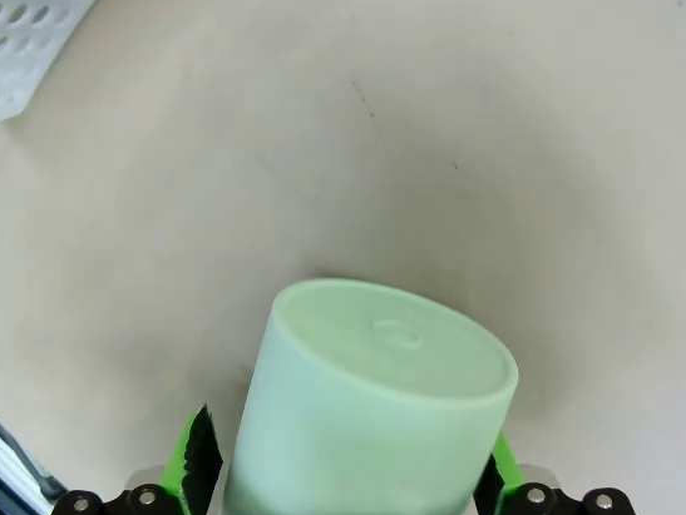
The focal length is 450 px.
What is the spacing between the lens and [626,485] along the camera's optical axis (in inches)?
6.22

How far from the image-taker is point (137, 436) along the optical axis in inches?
7.29

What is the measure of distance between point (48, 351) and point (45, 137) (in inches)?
3.88

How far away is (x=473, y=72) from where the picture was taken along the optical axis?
0.122 meters

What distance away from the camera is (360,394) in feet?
0.293

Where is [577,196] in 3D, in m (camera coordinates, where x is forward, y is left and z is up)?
(0.128, -0.072, 0.020)

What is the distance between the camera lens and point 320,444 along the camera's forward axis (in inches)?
3.63

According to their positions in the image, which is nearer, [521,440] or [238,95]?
[238,95]

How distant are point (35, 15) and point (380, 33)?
109 mm

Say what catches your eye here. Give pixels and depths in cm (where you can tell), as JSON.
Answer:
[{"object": "basket", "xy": [9, 44], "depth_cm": 10.5}, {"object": "mint cup", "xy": [398, 370]}]

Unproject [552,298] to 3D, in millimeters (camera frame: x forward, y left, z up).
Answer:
(139, -69, -13)

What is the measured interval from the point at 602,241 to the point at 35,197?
209mm

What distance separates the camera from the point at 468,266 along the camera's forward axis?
140 mm

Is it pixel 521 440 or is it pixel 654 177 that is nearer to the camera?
pixel 654 177

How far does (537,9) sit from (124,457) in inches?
9.90

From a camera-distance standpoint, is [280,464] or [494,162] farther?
[494,162]

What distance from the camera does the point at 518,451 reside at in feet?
0.521

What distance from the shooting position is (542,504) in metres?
0.087
